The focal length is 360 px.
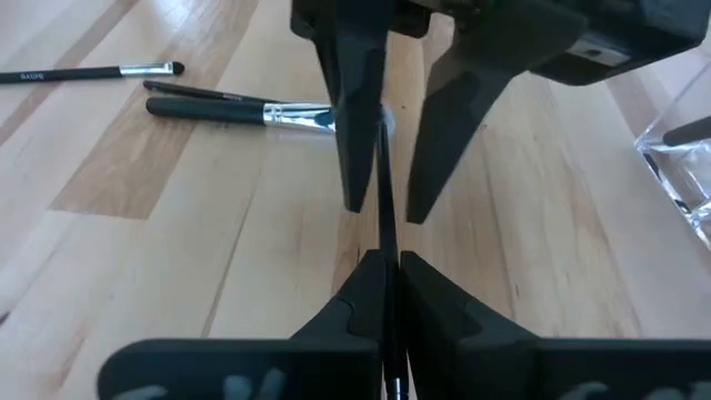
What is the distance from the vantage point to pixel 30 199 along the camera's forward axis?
0.531ft

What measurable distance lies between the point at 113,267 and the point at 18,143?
97 mm

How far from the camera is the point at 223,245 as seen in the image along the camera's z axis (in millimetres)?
156

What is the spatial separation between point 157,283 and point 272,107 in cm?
10.6

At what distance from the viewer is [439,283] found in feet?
0.266

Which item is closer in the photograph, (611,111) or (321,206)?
(321,206)

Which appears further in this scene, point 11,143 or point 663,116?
point 663,116

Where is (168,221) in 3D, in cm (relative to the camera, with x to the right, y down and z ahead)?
(-8.4, 0.9, 16.0)

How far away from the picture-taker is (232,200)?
170 millimetres

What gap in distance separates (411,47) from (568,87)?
0.112 meters

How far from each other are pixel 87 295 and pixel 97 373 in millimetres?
32

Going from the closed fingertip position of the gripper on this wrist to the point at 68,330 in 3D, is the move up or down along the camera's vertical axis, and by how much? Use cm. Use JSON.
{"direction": "down", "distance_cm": 2.9}

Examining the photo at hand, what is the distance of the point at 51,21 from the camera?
0.807ft

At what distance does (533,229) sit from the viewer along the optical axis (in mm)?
173

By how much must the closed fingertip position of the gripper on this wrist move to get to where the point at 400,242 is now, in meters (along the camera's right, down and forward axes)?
(0.009, 0.000, 0.054)

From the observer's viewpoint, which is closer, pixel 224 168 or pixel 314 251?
pixel 314 251

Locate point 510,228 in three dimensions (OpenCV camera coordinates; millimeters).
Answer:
(74, 13, 172)

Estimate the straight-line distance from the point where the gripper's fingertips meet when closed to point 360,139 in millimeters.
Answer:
40

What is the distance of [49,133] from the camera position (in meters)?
0.185

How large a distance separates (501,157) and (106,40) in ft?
0.868

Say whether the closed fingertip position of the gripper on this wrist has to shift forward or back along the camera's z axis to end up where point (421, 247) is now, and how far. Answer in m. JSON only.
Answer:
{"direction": "forward", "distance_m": 0.053}

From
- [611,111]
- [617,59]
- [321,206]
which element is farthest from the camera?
[611,111]

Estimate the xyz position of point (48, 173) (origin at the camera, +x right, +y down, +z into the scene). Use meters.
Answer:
(-0.148, -0.013, 0.171)

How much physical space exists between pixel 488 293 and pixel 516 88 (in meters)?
0.155

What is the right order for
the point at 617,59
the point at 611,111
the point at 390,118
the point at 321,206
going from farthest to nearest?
the point at 611,111
the point at 390,118
the point at 321,206
the point at 617,59

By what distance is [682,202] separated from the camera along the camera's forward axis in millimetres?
190

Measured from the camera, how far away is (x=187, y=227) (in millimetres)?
159
